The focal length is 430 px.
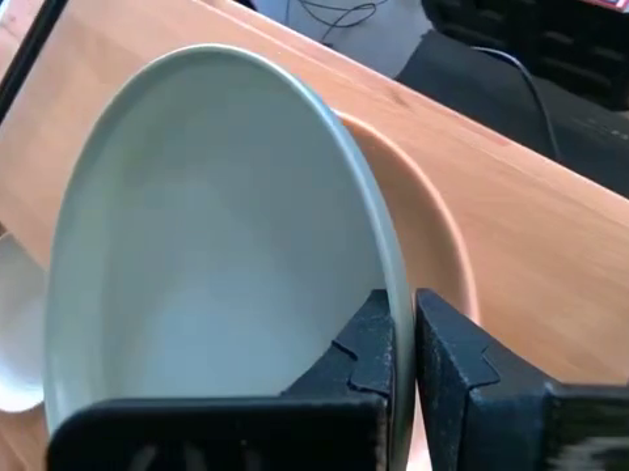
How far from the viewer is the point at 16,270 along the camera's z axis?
529 mm

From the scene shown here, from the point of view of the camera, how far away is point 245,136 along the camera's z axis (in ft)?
0.472

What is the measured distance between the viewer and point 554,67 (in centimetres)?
90.1

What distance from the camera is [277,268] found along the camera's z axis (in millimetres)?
142

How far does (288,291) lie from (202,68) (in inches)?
3.23

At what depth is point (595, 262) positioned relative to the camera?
0.151m

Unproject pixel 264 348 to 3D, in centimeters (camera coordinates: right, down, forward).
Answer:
(-1.7, 3.9, 14.7)

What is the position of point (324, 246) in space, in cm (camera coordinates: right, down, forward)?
(0.3, 0.3, 12.4)

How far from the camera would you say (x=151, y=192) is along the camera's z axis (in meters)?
0.185

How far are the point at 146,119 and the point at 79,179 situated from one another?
0.047 metres

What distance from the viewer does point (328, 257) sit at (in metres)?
0.123

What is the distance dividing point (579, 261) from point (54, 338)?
22.5 centimetres

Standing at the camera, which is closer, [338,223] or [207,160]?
[338,223]

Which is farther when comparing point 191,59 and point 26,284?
point 26,284

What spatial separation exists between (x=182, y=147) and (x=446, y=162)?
0.108m

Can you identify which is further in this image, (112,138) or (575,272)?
(112,138)

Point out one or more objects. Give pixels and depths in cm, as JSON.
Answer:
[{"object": "peach plate", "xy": [443, 267], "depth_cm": 15.7}]

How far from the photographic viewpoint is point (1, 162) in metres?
0.328
